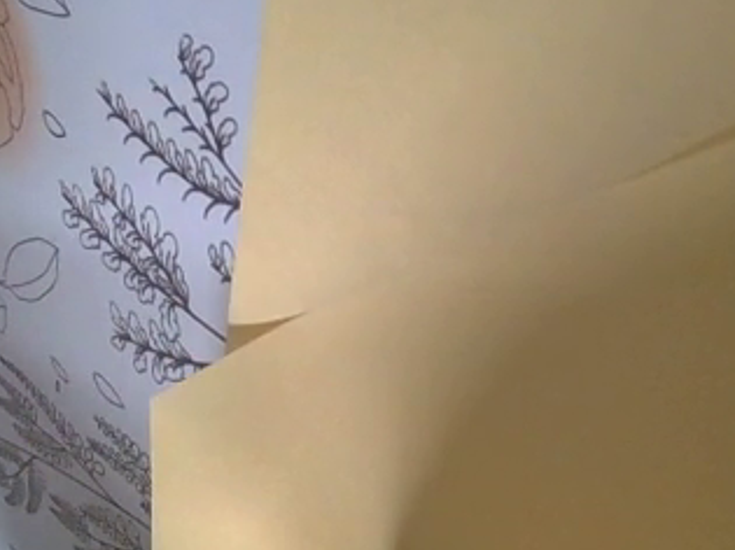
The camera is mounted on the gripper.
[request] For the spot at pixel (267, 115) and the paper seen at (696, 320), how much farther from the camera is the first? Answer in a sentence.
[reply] The spot at pixel (267, 115) is more remote from the camera than the paper seen at (696, 320) by 0.021 m.
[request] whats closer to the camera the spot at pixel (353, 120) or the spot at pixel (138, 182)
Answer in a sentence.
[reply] Between the spot at pixel (353, 120) and the spot at pixel (138, 182), the lens is nearest to the spot at pixel (353, 120).
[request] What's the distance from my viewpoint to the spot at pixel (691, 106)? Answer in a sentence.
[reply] From where the picture was taken, the spot at pixel (691, 106) is about 0.055 m away.
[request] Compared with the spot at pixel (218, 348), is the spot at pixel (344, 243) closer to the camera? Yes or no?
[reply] Yes
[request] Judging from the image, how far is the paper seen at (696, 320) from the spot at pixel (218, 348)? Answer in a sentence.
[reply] In the real scene, the paper seen at (696, 320) and the spot at pixel (218, 348) are separated by 0.057 m, point to point.
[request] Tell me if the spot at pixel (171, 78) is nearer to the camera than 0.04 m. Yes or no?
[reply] No
